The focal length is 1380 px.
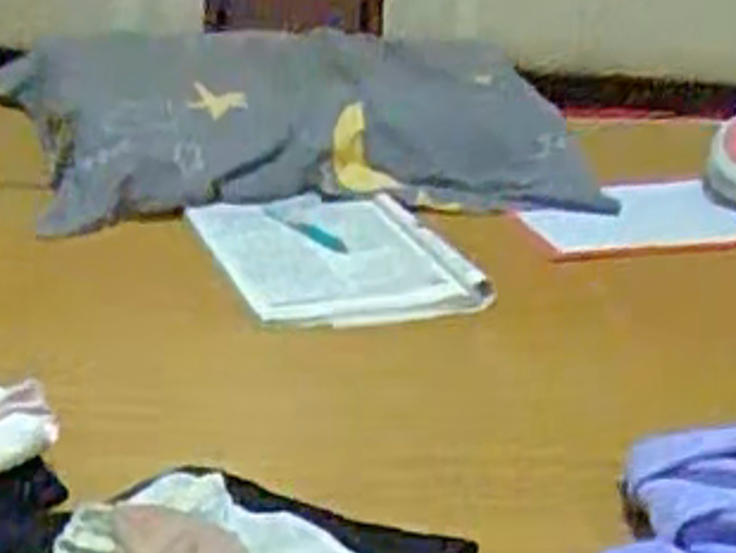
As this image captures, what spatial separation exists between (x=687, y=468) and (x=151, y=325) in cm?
56.9

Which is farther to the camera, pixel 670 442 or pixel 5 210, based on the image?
pixel 5 210

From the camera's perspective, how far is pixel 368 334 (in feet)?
4.155

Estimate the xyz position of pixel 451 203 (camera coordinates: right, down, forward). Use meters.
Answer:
(0.090, -0.078, 1.499)

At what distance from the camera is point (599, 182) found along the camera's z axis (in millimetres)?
1561

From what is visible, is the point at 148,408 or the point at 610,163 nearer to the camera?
the point at 148,408

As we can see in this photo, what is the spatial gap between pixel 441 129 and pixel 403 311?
296 mm

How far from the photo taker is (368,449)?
4.258 ft

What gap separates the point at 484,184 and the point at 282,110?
23.4 centimetres

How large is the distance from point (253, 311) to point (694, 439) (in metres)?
0.470

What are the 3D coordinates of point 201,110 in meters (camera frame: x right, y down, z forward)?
(-0.172, -0.170, 1.443)

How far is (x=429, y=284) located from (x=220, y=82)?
1.215 ft

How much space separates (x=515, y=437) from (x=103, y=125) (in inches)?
21.06

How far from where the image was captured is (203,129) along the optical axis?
1443 millimetres

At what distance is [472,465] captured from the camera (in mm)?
1267

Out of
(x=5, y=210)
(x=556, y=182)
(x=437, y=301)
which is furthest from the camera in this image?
(x=556, y=182)

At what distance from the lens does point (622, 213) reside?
1.573 metres

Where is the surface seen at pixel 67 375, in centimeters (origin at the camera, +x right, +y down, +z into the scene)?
(-28.5, 9.4, 131.5)

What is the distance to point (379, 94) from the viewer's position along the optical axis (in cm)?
146.9

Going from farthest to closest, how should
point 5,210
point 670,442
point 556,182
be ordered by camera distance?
point 556,182, point 5,210, point 670,442

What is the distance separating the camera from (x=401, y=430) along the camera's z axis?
127.6 centimetres

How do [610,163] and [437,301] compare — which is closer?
[437,301]

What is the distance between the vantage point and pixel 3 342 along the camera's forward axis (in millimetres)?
1310
